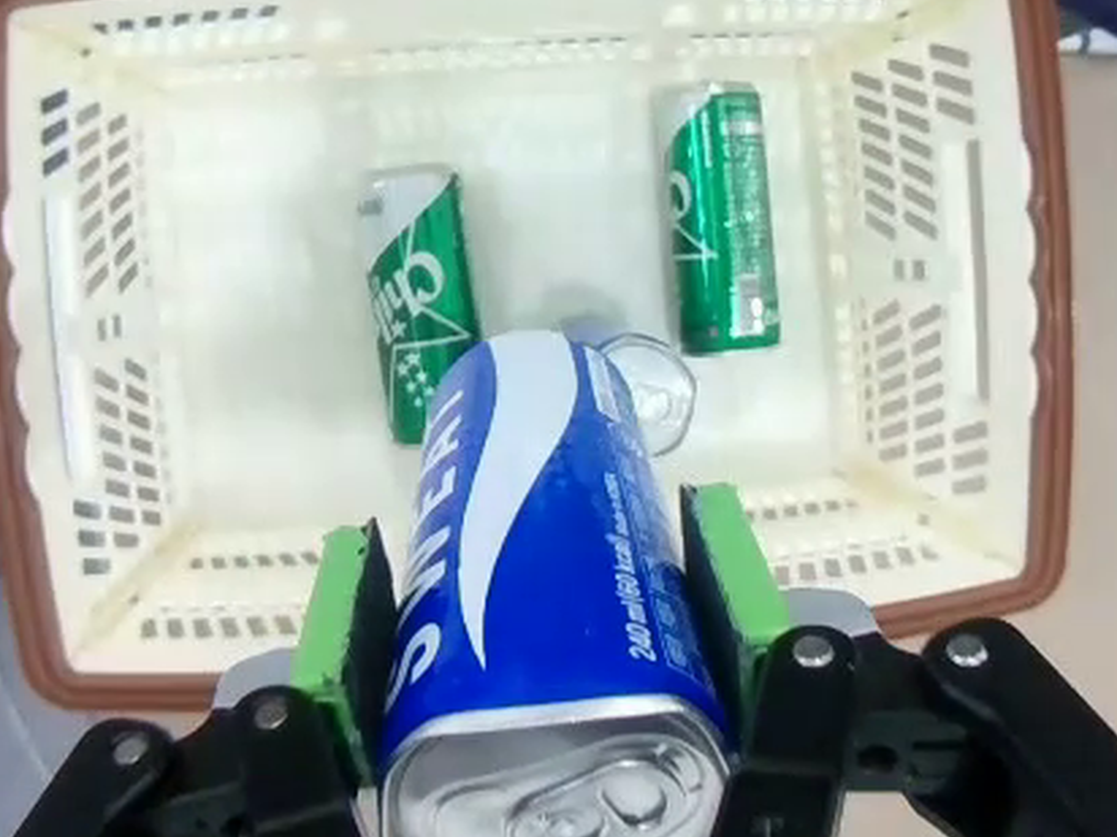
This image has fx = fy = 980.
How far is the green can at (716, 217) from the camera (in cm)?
46.0
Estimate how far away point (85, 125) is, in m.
0.355
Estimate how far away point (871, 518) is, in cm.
40.4
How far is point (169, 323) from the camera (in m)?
0.477
